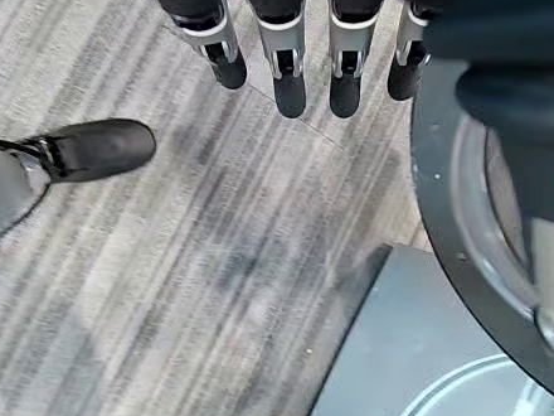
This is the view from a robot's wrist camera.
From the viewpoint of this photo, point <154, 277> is 55 centimeters away.
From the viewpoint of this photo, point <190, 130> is 54 centimeters away.
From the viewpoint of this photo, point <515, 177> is 7 centimeters away.
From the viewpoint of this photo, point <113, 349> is 55 centimeters away.
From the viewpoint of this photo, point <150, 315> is 56 centimeters away.
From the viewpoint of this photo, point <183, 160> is 54 centimeters away.
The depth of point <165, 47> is 52 centimeters.
